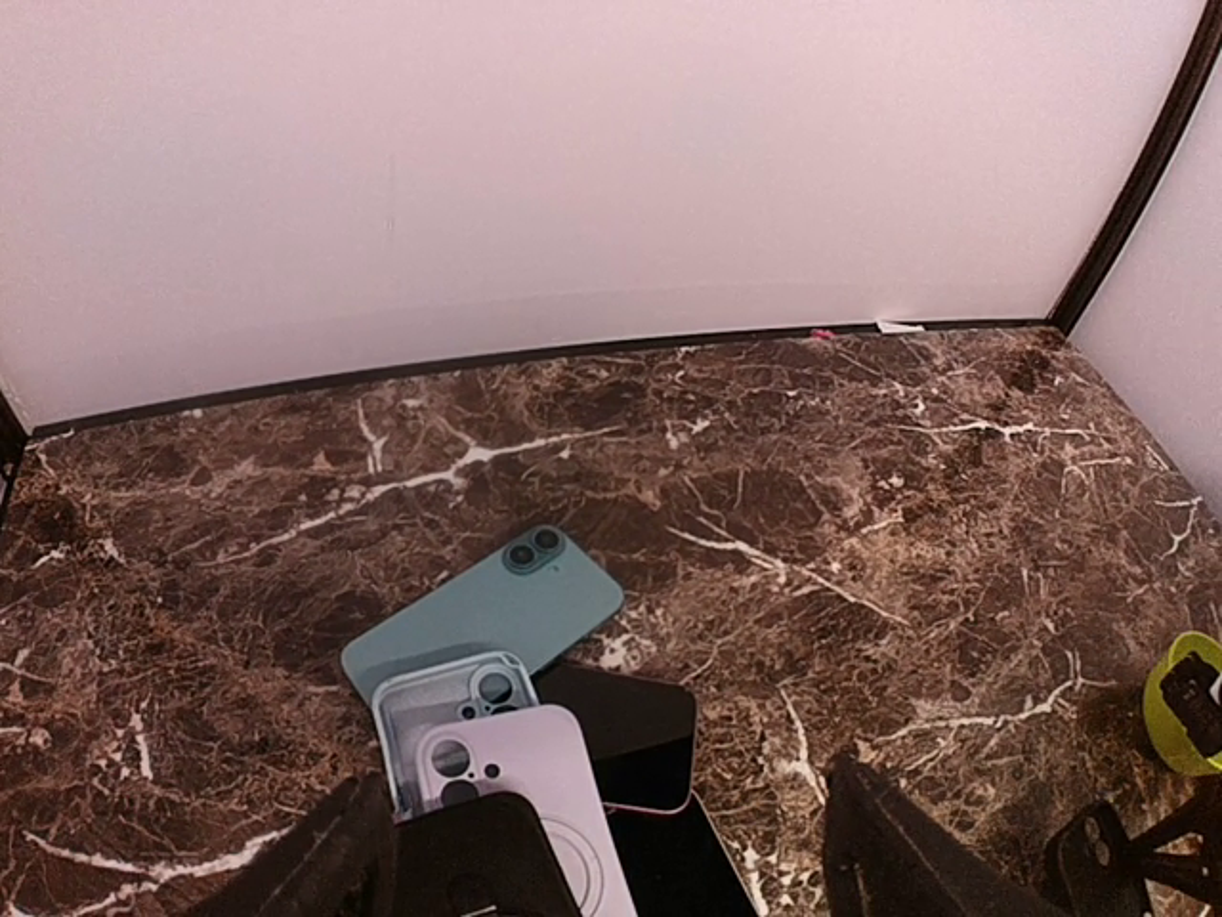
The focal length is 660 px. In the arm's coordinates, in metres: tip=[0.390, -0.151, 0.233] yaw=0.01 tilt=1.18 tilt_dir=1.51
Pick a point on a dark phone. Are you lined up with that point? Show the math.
Dark phone: at (623, 734)
Where the gripper would land if lowered vertically: (543, 900)
Error right in the image ~ 0.038 m
Error up in the image ~ 0.085 m
Image right, in the arm's axes = (cos(yaw), sin(yaw)) = (cos(0.01), sin(0.01)) = (1.000, 0.010)
Image up, in the arm's axes = (-sin(yaw), cos(yaw)) = (-0.010, 1.000)
Move = error right * image right + error up * image up = 0.038 * (1.000, 0.010) + 0.085 * (-0.010, 1.000) = (0.037, 0.085) m
New position = tip + move = (0.390, -0.151) + (0.037, 0.085) = (0.427, -0.066) m
Length of the move = sqrt(0.037**2 + 0.085**2) = 0.093 m
Lined up (within 0.02 m)? 0.093 >= 0.02, so no
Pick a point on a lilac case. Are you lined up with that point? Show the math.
Lilac case: at (554, 761)
Where the gripper would land if lowered vertically: (543, 900)
Error right in the image ~ 0.004 m
Error up in the image ~ 0.062 m
Image right, in the arm's axes = (cos(yaw), sin(yaw)) = (cos(0.01), sin(0.01)) = (1.000, 0.010)
Image up, in the arm's axes = (-sin(yaw), cos(yaw)) = (-0.010, 1.000)
Move = error right * image right + error up * image up = 0.004 * (1.000, 0.010) + 0.062 * (-0.010, 1.000) = (0.003, 0.062) m
New position = tip + move = (0.390, -0.151) + (0.003, 0.062) = (0.393, -0.089) m
Length of the move = sqrt(0.003**2 + 0.062**2) = 0.062 m
Lined up (within 0.02 m)? 0.062 >= 0.02, so no
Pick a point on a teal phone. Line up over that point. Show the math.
Teal phone: at (487, 606)
Where the gripper would land if lowered vertically: (543, 900)
Error right in the image ~ -0.032 m
Error up in the image ~ 0.150 m
Image right, in the arm's axes = (cos(yaw), sin(yaw)) = (cos(0.01), sin(0.01)) = (1.000, 0.010)
Image up, in the arm's axes = (-sin(yaw), cos(yaw)) = (-0.010, 1.000)
Move = error right * image right + error up * image up = -0.032 * (1.000, 0.010) + 0.150 * (-0.010, 1.000) = (-0.034, 0.150) m
New position = tip + move = (0.390, -0.151) + (-0.034, 0.150) = (0.356, -0.001) m
Length of the move = sqrt((-0.034)**2 + 0.150**2) = 0.154 m
Lined up already (within 0.02 m)? 0.154 >= 0.02, so no
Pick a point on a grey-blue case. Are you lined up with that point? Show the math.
Grey-blue case: at (445, 703)
Where the gripper would land if lowered vertically: (543, 900)
Error right in the image ~ -0.048 m
Error up in the image ~ 0.091 m
Image right, in the arm's axes = (cos(yaw), sin(yaw)) = (cos(0.01), sin(0.01)) = (1.000, 0.010)
Image up, in the arm's axes = (-sin(yaw), cos(yaw)) = (-0.010, 1.000)
Move = error right * image right + error up * image up = -0.048 * (1.000, 0.010) + 0.091 * (-0.010, 1.000) = (-0.049, 0.091) m
New position = tip + move = (0.390, -0.151) + (-0.049, 0.091) = (0.341, -0.060) m
Length of the move = sqrt((-0.049)**2 + 0.091**2) = 0.103 m
Lined up (within 0.02 m)? 0.103 >= 0.02, so no
